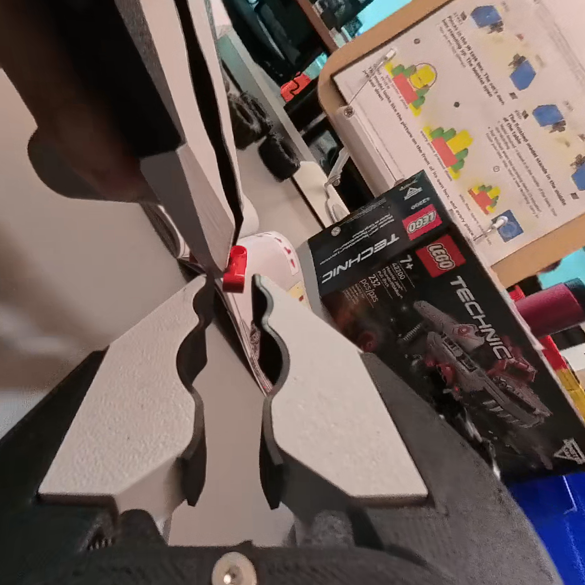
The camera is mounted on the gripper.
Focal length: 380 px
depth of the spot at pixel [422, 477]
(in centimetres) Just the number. 6.9
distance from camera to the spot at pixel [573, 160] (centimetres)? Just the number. 49.6
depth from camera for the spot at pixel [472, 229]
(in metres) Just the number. 0.486
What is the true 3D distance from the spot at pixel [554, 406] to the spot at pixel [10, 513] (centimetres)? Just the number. 43.3
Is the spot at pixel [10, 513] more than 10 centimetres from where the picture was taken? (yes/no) no
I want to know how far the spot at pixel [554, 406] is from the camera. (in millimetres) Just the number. 382
